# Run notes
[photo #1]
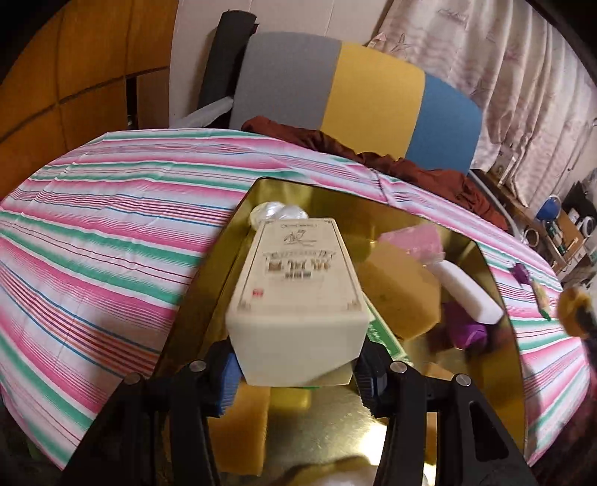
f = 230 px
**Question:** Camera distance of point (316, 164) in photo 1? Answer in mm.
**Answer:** ~367 mm

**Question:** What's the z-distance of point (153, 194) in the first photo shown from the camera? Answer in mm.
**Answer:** ~256 mm

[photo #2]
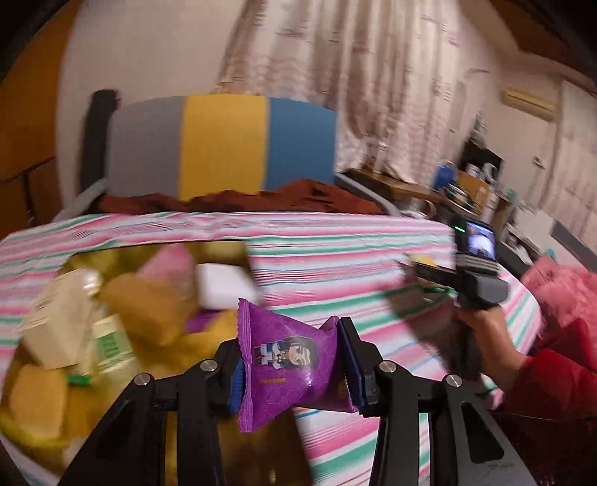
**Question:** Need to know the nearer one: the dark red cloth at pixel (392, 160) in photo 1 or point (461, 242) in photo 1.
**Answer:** point (461, 242) in photo 1

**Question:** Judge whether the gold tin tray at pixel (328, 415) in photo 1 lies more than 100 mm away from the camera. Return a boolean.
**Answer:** true

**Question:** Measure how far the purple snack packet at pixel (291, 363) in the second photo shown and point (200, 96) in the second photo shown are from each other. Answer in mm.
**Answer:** ~1098 mm

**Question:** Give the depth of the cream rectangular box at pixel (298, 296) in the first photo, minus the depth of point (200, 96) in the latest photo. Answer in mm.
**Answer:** -658 mm

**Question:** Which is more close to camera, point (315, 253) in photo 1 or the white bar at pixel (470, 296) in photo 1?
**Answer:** point (315, 253) in photo 1

